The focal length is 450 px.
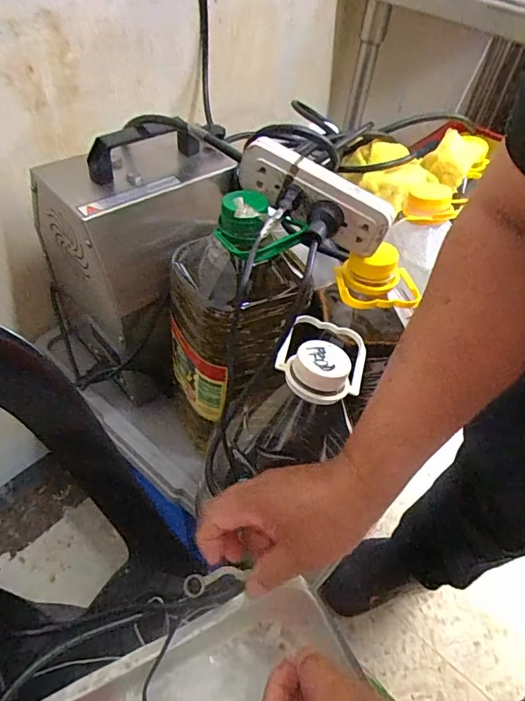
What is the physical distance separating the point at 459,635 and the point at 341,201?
837 millimetres

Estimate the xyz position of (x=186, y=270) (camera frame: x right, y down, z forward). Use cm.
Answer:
(-7.8, -8.3, 47.2)

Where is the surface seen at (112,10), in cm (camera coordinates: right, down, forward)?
(-17.9, -40.7, 54.7)

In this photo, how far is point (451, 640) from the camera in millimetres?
833

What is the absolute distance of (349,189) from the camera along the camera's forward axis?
0.426m

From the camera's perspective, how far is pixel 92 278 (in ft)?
1.723

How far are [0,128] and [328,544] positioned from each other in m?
0.555

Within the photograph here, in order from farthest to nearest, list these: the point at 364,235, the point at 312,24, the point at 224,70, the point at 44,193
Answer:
the point at 312,24, the point at 224,70, the point at 44,193, the point at 364,235

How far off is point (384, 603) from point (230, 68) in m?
1.015

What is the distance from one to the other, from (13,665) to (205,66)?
0.819 meters

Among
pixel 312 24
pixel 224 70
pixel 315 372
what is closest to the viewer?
pixel 315 372

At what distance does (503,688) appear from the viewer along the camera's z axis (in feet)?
2.632

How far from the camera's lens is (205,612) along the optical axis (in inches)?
16.47

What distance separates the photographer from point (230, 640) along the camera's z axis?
0.449m

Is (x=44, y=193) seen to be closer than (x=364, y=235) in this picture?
No

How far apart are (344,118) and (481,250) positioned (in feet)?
2.956

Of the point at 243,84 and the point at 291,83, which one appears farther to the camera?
the point at 291,83

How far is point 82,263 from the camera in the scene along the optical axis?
518 millimetres

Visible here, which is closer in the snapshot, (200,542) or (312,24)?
(200,542)

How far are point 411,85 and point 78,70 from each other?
1020mm

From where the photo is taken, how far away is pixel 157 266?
0.544 meters

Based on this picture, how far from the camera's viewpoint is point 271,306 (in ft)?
1.501

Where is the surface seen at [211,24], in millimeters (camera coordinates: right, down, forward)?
(-74, -481, 673)
